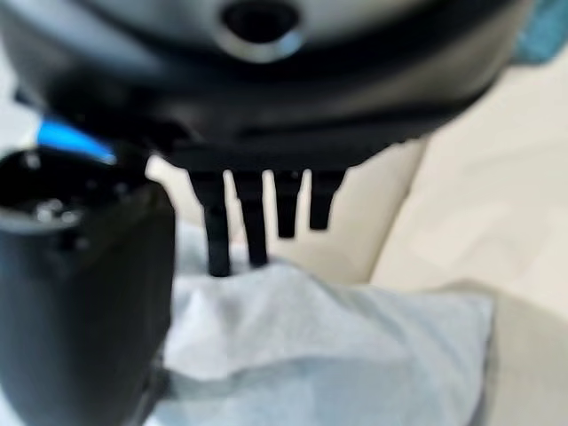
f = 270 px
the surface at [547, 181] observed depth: 24.2 cm.
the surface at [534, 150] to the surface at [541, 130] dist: 2.5 cm.
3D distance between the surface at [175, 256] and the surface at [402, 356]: 13.8 cm.
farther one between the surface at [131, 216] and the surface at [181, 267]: The surface at [181, 267].
